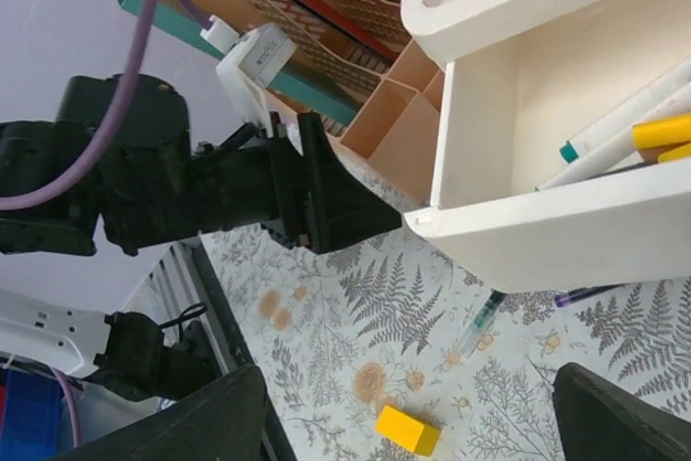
What forward advance puts the fingertips level with the yellow block @ <401, 428>?
Answer:
142 millimetres
What is the lateral distance, with direction, from the gripper tips to the yellow block @ <401, 428>?
Answer:
left by 9 millimetres
